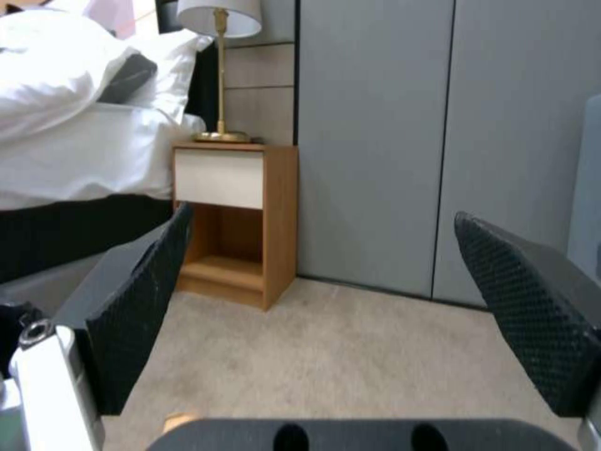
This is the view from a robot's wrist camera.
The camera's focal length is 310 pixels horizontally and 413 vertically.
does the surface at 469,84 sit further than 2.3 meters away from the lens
no
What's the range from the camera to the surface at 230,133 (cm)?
121.0 centimeters
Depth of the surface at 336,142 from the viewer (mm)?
1211 millimeters
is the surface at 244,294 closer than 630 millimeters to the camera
no
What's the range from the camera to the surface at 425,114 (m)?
1.090 meters
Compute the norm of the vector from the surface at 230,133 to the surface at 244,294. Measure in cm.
47.6 centimeters
